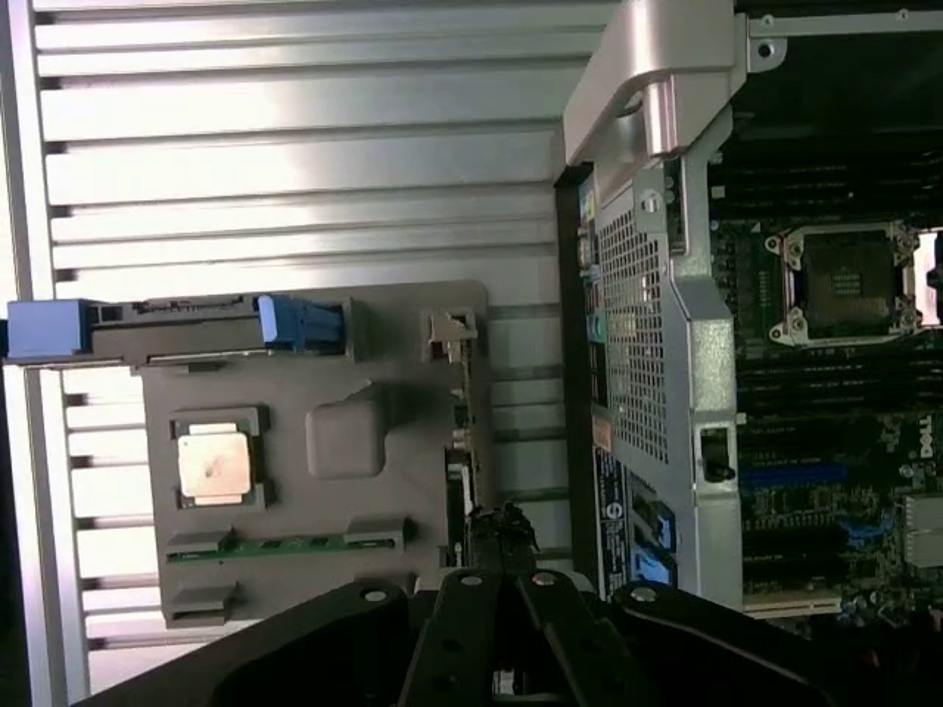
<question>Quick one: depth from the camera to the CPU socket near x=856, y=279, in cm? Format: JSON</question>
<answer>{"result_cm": 36}</answer>
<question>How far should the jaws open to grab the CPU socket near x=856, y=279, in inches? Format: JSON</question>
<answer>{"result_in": 4}</answer>
